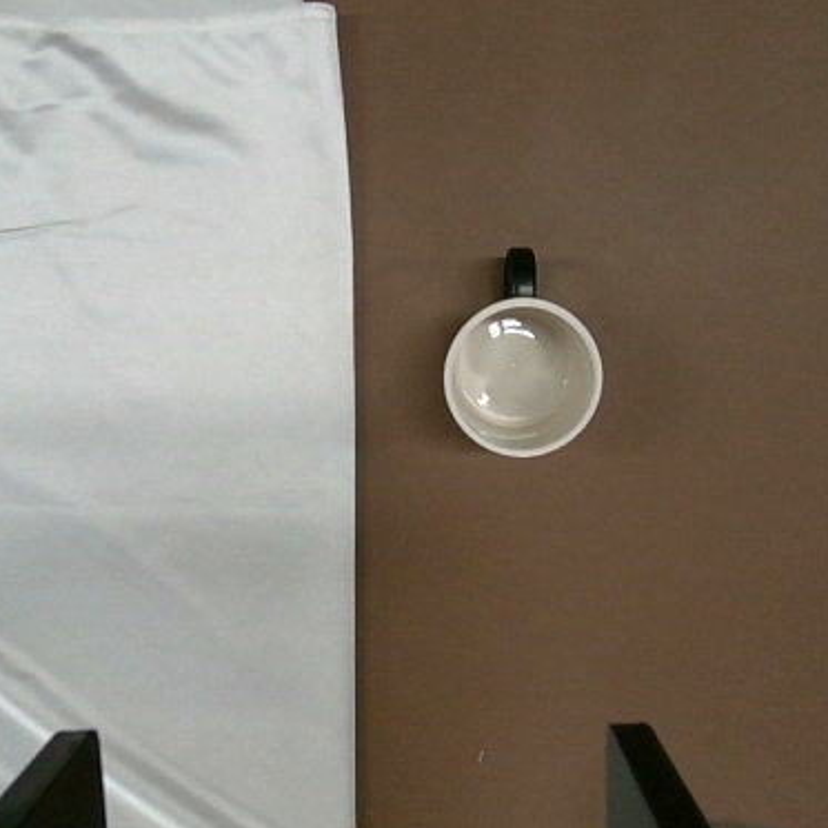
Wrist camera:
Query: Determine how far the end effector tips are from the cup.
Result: 0.450 m
